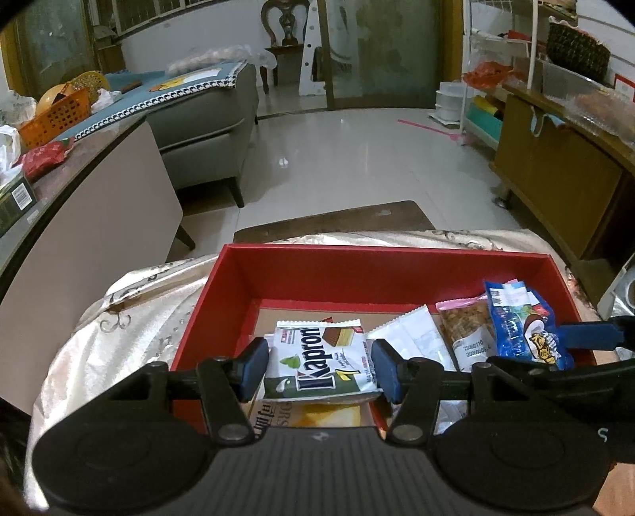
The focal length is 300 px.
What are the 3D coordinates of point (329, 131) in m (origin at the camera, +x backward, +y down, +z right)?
(-1.277, -0.673, 0.043)

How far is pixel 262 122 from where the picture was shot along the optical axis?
149.8 centimetres

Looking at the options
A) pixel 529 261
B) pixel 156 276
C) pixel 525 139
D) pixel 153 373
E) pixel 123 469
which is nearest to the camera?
pixel 123 469

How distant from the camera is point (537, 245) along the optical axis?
0.31 meters

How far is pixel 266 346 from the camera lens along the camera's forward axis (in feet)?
0.46

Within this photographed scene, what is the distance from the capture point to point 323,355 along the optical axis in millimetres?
139

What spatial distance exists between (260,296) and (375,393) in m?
0.17

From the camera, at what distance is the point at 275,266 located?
0.24 metres

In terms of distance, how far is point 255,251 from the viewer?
230mm

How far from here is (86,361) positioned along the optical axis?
0.731 feet

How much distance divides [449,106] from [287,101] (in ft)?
3.59

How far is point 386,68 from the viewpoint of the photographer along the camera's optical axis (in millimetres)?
1387

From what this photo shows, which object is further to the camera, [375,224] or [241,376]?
[375,224]

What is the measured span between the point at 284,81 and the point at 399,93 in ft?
4.37

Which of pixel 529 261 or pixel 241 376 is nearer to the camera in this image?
pixel 241 376

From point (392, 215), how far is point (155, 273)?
0.32 meters

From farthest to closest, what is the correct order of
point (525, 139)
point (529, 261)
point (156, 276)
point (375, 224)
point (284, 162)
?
point (284, 162)
point (525, 139)
point (375, 224)
point (156, 276)
point (529, 261)

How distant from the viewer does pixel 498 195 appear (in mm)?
810

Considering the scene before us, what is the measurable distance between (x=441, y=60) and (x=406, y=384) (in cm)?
189.0

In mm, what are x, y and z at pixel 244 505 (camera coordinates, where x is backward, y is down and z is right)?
(-38, 40, -13)

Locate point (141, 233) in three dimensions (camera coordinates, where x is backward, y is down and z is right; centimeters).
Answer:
(-48.6, -7.9, -34.3)

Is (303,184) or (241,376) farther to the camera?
(303,184)

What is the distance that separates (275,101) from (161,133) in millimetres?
1499
